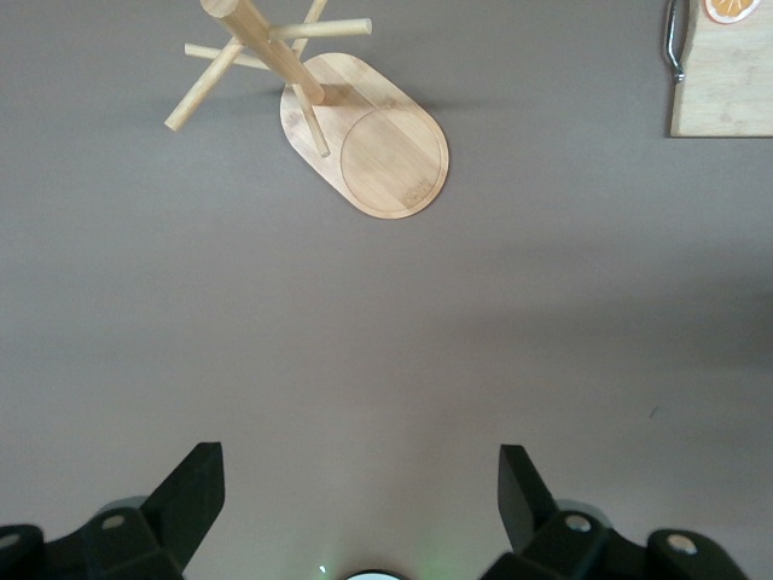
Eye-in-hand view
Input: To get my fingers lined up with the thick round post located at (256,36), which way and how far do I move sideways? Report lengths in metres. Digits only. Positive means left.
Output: +0.082
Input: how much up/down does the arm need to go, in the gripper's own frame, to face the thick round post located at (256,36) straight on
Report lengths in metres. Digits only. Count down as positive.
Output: -0.226
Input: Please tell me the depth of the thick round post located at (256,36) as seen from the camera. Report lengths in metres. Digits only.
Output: 0.321
